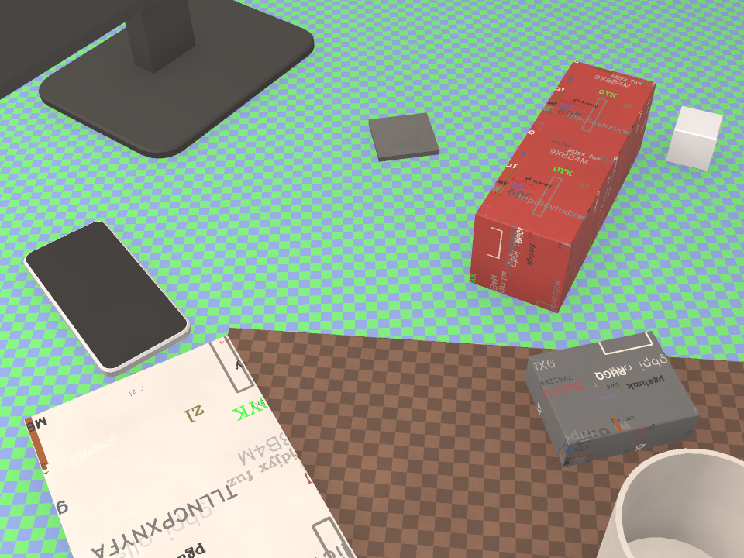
Q1. what's the real distance the box located at (560, 186) to the tile located at (403, 137)
Reply in plain English.
A1. The tile located at (403, 137) lies at a distance from the box located at (560, 186) of about 19 cm.

Q2. Would you say the surface at (109, 452) is behind the tile located at (403, 137), depth-wise, from the camera's view? Return a boolean.
A2. False

Q3. Give me the range from the camera to the box located at (560, 186). Reply in plain English.
A3. The z-distance from the camera to the box located at (560, 186) is 66 cm.

Q4. need distance the surface at (477, 199) to the cube located at (694, 138)
Reply in plain English.
A4. Measured point to point, the surface at (477, 199) and the cube located at (694, 138) are 18 cm apart.

Q5. Measure the surface at (214, 149) to the surface at (32, 276), straight line. Reply in plain English.
A5. The 3D distance between the surface at (214, 149) and the surface at (32, 276) comes to 19 cm.

Q6. Is the surface at (343, 137) further away from the camera than the surface at (535, 282)? Return a boolean.
A6. True

Q7. Where along the depth axis is the cube located at (694, 138), counting from the camera? Reply in plain English.
A7. From where the picture was taken, the cube located at (694, 138) is about 76 cm away.

